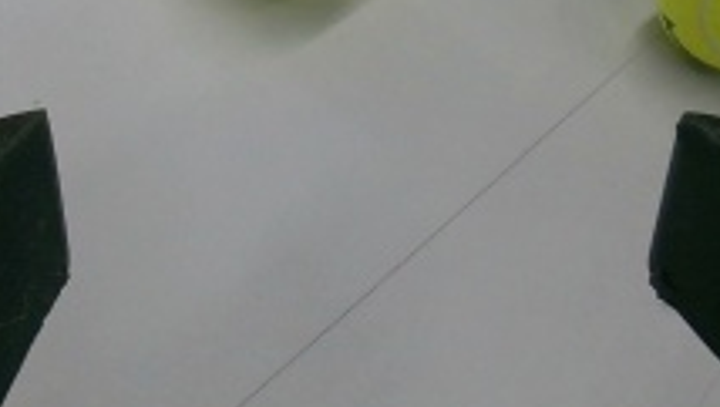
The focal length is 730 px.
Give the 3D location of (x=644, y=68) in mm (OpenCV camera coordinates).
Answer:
(116, -55, 307)

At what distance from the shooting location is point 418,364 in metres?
0.213

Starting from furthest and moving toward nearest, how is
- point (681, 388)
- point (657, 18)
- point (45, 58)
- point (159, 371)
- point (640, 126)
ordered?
point (657, 18) → point (640, 126) → point (45, 58) → point (681, 388) → point (159, 371)

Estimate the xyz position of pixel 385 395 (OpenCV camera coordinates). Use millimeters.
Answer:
(7, 54, 205)

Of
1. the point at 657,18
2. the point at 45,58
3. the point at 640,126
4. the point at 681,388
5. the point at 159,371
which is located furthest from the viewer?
the point at 657,18

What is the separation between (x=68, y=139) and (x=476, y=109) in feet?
0.479

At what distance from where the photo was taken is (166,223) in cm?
22.5

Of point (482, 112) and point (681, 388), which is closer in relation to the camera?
point (681, 388)

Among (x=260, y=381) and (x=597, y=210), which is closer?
(x=260, y=381)

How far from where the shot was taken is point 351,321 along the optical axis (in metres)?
0.217

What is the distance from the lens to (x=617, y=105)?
292 mm

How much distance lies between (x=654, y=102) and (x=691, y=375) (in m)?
0.116

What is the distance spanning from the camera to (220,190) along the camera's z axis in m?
0.236

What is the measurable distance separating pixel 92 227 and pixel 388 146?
4.09 inches

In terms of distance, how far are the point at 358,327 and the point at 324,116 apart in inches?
3.27

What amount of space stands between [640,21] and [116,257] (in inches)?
9.55

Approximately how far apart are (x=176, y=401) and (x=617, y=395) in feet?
0.418

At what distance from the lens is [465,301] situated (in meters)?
0.228

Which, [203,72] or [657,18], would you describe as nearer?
[203,72]

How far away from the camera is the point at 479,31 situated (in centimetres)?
30.3

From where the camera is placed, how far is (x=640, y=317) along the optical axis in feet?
0.773

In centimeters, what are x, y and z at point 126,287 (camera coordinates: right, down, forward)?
(-6.9, 2.5, 21.0)

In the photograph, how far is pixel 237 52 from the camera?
27.3 cm
